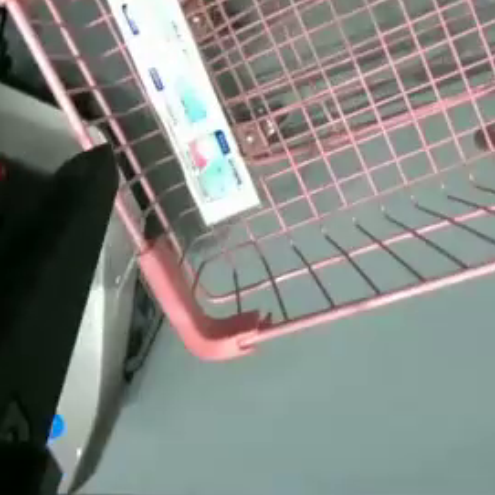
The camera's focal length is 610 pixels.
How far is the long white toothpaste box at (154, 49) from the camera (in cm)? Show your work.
Physical size ≈ 4.0 cm
Endpoints: (132, 58), (190, 35)
Apparent size = sqrt((190 - 132)^2 + (58 - 35)^2) = 62 px
Distance = focal length * physical size / apparent size = 610 * 4.0 / 62 = 39.4 cm
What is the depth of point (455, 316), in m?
1.171
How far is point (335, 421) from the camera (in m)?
1.230
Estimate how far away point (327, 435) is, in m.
1.240
